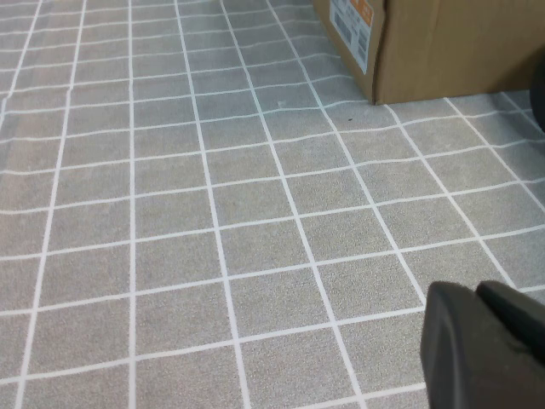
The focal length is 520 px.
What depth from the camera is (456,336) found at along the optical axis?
85 mm

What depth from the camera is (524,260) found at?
0.288m

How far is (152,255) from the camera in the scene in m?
0.300

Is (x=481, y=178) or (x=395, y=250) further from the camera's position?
(x=481, y=178)

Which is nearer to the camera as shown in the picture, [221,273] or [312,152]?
[221,273]

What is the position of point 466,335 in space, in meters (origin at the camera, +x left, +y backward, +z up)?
(-0.032, -0.086, -0.020)

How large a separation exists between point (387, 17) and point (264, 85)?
0.400 feet

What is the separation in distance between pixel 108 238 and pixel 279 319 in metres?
0.119

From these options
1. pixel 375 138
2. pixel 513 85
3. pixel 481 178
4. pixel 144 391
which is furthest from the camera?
pixel 513 85

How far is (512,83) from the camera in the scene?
0.411m

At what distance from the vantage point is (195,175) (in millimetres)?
355

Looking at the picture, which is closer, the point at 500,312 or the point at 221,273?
the point at 500,312

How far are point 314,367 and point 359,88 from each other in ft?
0.865

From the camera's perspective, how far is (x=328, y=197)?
33.3 centimetres

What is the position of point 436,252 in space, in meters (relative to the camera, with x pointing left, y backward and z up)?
(-0.094, -0.294, -0.021)

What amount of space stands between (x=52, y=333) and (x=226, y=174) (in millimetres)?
150

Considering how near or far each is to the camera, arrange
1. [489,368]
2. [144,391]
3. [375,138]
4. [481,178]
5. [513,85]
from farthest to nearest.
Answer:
[513,85], [375,138], [481,178], [144,391], [489,368]

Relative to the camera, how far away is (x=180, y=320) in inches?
10.44

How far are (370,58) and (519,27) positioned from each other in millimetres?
106

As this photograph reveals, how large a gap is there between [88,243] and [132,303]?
58mm

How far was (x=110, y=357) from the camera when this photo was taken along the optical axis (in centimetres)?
25.1

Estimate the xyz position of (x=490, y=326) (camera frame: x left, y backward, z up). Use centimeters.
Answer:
(-3.8, -8.9, -1.9)

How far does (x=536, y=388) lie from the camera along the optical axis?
70mm
